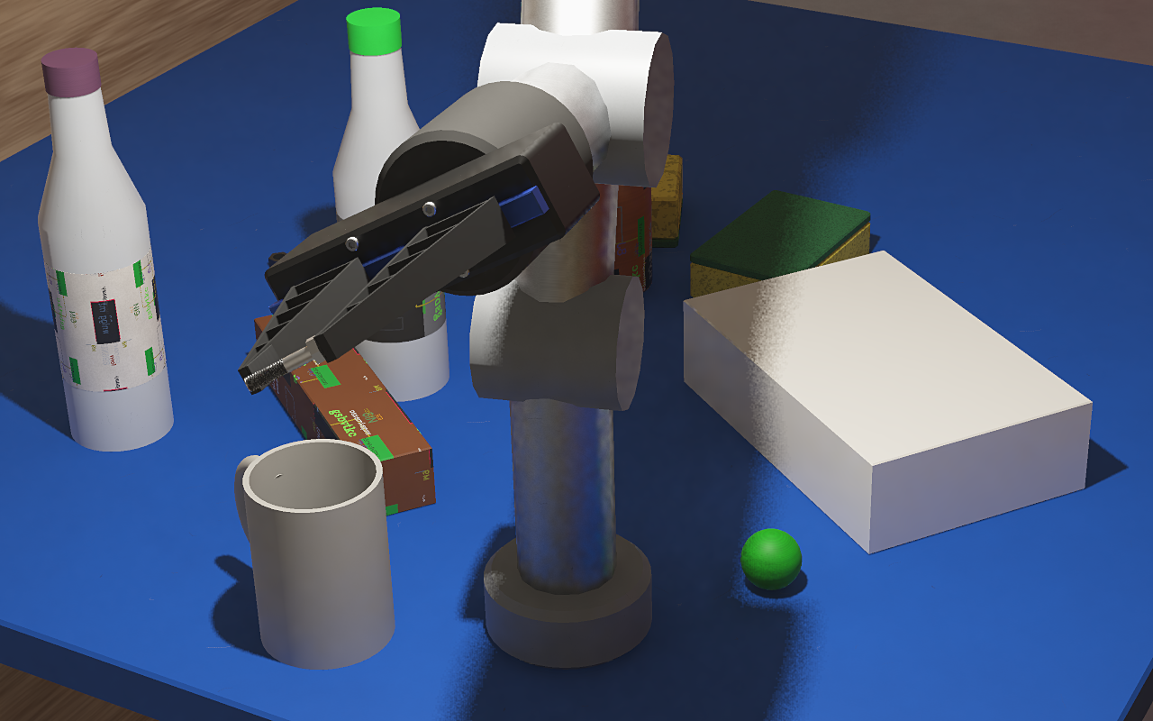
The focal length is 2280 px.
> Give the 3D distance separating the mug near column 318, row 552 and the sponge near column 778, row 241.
I'd say 0.48m.
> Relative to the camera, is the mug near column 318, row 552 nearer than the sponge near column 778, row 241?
yes
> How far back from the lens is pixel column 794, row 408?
Around 1.24m.
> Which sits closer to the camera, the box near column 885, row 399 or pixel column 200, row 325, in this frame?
The box near column 885, row 399 is the nearer one.
